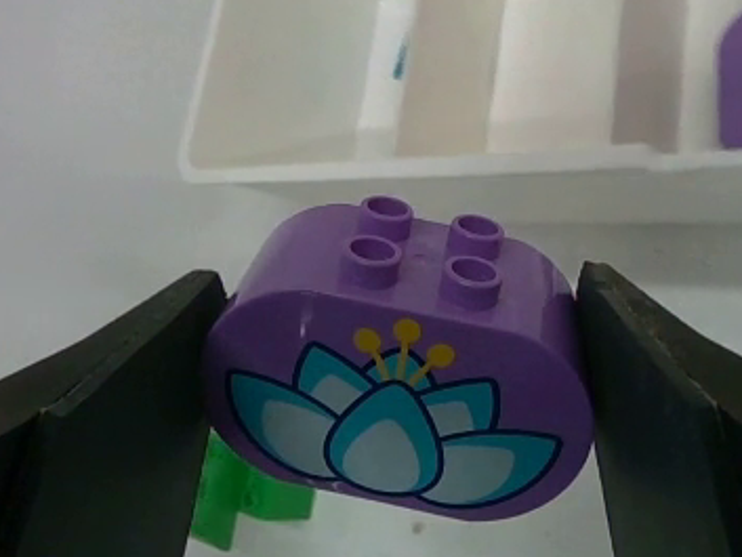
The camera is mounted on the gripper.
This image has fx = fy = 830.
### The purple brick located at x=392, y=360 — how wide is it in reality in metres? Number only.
0.053

